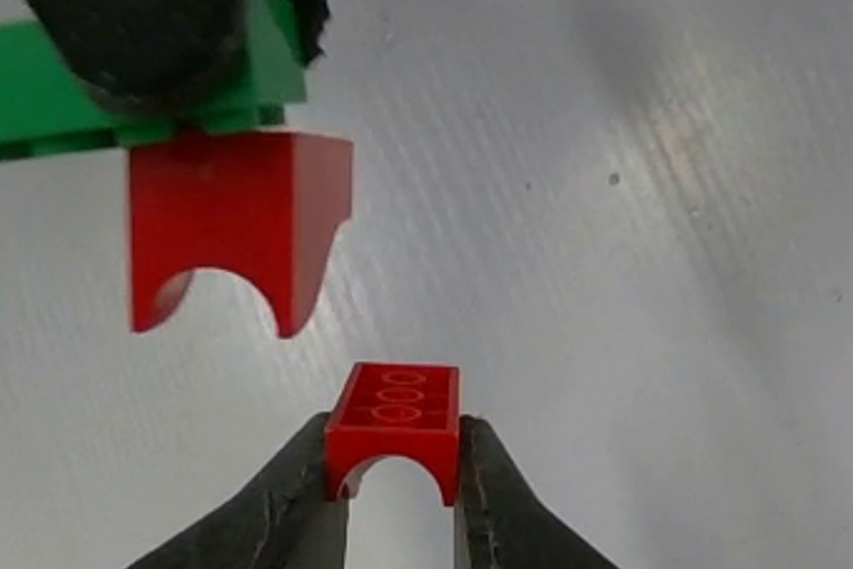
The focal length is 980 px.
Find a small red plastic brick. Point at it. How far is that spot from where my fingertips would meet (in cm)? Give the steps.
Where the fingertips would meet: pixel (397, 439), depth ≈ 14.9 cm
Small red plastic brick: pixel (400, 408), depth ≈ 13.6 cm
Ahead = object depth - fingertip depth = 13.6 - 14.9 = -1.3 cm
Right of the fingertips ≈ 0.1 cm
Down from the fingertips ≈ -0.6 cm
Straight-line distance = √(ahead² + right² + down²) = √((-1.3)² + 0.1² + (-0.6)²) = 1.4 cm
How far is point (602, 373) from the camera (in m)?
0.26
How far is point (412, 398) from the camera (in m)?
0.14
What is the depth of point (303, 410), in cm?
27.5
